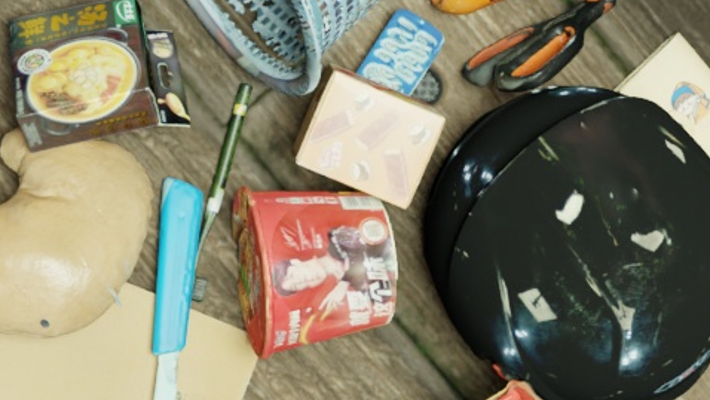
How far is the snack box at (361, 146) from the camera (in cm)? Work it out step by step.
Edges: (307, 113), (428, 164)
True size ≈ 10.3 cm
Size in the image = √((428 − 307)² + (164 − 113)²) = 131 px
Focal length ≈ 1360 px
Depth = focal length × true size ÷ size in the image = 1360 × 10.3 ÷ 131 = 106.9 cm
